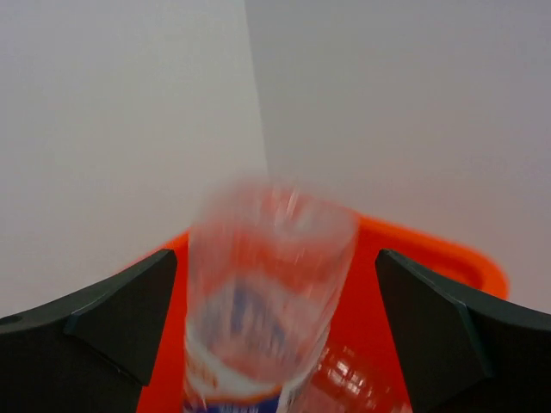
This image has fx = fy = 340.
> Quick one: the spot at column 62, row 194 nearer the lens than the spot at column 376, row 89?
no
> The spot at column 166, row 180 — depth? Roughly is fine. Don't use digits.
six hundred twenty-two millimetres
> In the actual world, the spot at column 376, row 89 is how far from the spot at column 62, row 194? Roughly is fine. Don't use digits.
four hundred ninety millimetres
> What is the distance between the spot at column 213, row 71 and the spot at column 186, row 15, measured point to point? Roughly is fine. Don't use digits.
ninety-eight millimetres
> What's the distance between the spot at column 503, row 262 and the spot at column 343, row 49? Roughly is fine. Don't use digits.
three hundred thirty-eight millimetres
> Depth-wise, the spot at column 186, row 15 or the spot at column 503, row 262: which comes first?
the spot at column 503, row 262
